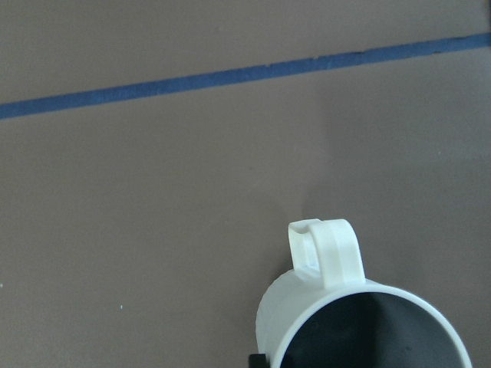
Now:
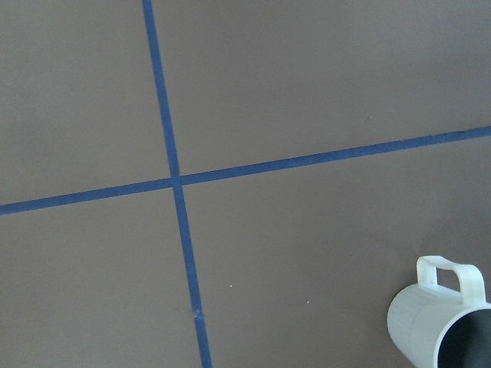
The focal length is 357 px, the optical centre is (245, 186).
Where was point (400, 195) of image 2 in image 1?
[263, 149]
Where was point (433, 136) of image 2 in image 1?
[315, 60]
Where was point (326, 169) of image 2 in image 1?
[150, 107]
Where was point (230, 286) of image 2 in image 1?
[1, 288]
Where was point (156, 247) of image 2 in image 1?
out of view
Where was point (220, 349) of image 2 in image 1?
out of view
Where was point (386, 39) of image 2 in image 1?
out of view
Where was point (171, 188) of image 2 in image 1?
out of view
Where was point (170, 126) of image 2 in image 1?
out of view
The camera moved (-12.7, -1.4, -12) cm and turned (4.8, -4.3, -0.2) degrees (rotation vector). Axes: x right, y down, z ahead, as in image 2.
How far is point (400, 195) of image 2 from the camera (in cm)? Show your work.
Same point in image 1: (263, 149)
Lens distortion: small
Corrected for the turn = (263, 149) rotated by (-4.8, 4.3, 0.2) degrees = (290, 179)
Shift in x = 290 − 400 = -110 px
Pixels from centre = 290 − 245 = 45 px
Depth = (focal length × move right − pixels from centre × move ahead) ÷ shift = (357 × (-12.7) − 45 × (-12)) ÷ (-110) = (-4533.9 − (-540)) ÷ (-110) = -3993.9 ÷ (-110) = 36.3 cm
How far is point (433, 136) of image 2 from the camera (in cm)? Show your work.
Same point in image 1: (315, 60)
Lens distortion: small
Corrected for the turn = (315, 60) rotated by (-4.8, 4.3, 0.2) degrees = (342, 91)
Shift in x = 342 − 433 = -91 px
Pixels from centre = 342 − 245 = 97 px
Depth = (focal length × move right − pixels from centre × move ahead) ÷ shift = (357 × (-12.7) − 97 × (-12)) ÷ (-91) = (-4533.9 − (-1164)) ÷ (-91) = -3369.9 ÷ (-91) = 37.0 cm
